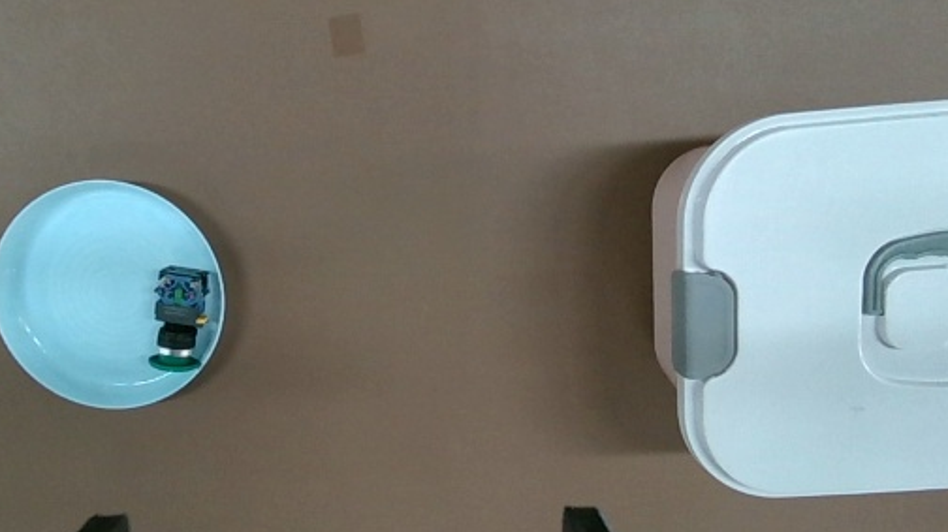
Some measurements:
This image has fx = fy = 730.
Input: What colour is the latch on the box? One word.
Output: Grey
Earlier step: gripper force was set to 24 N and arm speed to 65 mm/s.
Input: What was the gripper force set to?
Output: 24 N
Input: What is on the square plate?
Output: The plate is round, not square, and it holds a small dark switch-like part with a green end.
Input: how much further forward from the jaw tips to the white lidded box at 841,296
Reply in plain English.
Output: That'd be 10.4 inches.
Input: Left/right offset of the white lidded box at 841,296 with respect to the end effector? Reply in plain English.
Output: Maybe 10.7 inches right.
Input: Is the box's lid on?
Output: Yes, it's on.
